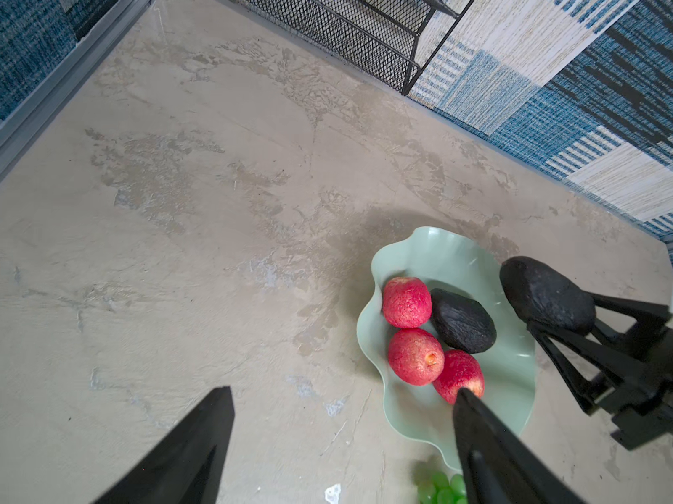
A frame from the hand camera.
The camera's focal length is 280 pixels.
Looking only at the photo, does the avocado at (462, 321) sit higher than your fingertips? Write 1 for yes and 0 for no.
1
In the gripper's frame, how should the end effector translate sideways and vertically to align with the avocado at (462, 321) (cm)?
14.1 right and 13.3 down
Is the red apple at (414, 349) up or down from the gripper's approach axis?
down
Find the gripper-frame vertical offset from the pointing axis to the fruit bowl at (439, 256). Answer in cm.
8.5 down
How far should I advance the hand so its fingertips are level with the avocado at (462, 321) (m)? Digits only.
0.191
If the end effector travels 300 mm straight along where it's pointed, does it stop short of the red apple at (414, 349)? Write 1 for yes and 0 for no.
0
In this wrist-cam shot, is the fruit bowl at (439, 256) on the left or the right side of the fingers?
right
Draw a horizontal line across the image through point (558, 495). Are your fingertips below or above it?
above
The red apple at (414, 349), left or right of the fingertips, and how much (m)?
0.077 right
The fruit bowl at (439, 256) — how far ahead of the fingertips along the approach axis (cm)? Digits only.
25.0
